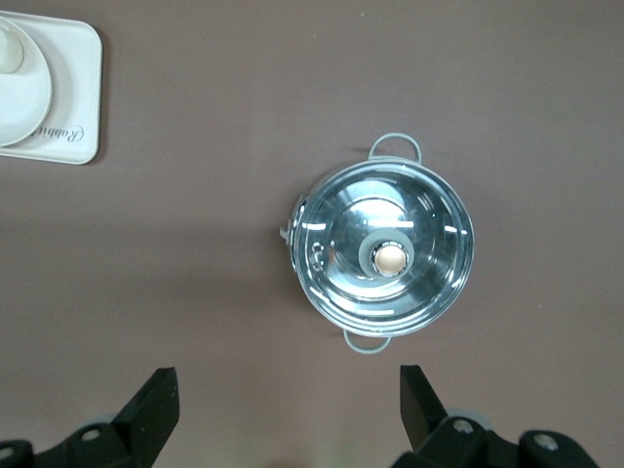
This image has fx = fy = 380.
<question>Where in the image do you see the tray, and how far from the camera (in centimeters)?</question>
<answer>77,126, 61.7 cm</answer>
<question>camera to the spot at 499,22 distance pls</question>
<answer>58.4 cm</answer>
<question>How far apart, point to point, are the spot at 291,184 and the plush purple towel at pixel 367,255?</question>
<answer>I can't spot any plush purple towel.</answer>
